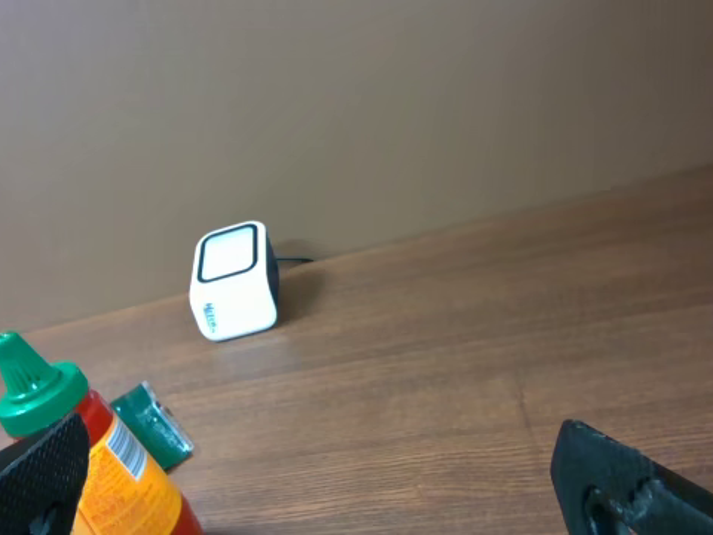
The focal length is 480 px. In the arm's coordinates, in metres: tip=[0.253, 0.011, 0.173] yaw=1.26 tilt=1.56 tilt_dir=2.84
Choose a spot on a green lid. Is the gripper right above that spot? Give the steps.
Green lid: at (46, 387)
Going straight down, the gripper lands: below the picture
Offset right in the picture ≈ -0.142 m
Offset up in the picture ≈ 0.101 m
Picture right, in the arm's axes = (cos(yaw), sin(yaw)) = (cos(1.26), sin(1.26)) = (0.306, 0.952)
Picture up, in the arm's axes = (-sin(yaw), cos(yaw)) = (-0.952, 0.306)
Move = offset right × picture right + offset up × picture up = -0.142 × (0.306, 0.952) + 0.101 × (-0.952, 0.306) = (-0.140, -0.104) m
New position = tip + move = (0.253, 0.011) + (-0.140, -0.104) = (0.113, -0.093) m
Length of the move = √((-0.140)² + (-0.104)²) = 0.174 m
Lined up (within 0.02 m)? 0.174 ≥ 0.02, so no
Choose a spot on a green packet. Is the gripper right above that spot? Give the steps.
Green packet: at (144, 415)
Going straight down, the gripper lands: below the picture
Offset right in the picture ≈ -0.221 m
Offset up in the picture ≈ 0.261 m
Picture right, in the arm's axes = (cos(yaw), sin(yaw)) = (cos(1.26), sin(1.26)) = (0.306, 0.952)
Picture up, in the arm's axes = (-sin(yaw), cos(yaw)) = (-0.952, 0.306)
Move = offset right × picture right + offset up × picture up = -0.221 × (0.306, 0.952) + 0.261 × (-0.952, 0.306) = (-0.316, -0.131) m
New position = tip + move = (0.253, 0.011) + (-0.316, -0.131) = (-0.063, -0.120) m
Length of the move = √((-0.316)² + (-0.131)²) = 0.342 m
Lined up (within 0.02 m)? 0.342 ≥ 0.02, so no
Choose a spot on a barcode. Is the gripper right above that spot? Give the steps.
Barcode: at (125, 446)
Going straight down, the gripper lands: below the picture
Offset right in the picture ≈ -0.133 m
Offset up in the picture ≈ 0.114 m
Picture right, in the arm's axes = (cos(yaw), sin(yaw)) = (cos(1.26), sin(1.26)) = (0.306, 0.952)
Picture up, in the arm's axes = (-sin(yaw), cos(yaw)) = (-0.952, 0.306)
Move = offset right × picture right + offset up × picture up = -0.133 × (0.306, 0.952) + 0.114 × (-0.952, 0.306) = (-0.149, -0.092) m
New position = tip + move = (0.253, 0.011) + (-0.149, -0.092) = (0.104, -0.081) m
Length of the move = √((-0.149)² + (-0.092)²) = 0.175 m
Lined up (within 0.02 m)? 0.175 ≥ 0.02, so no
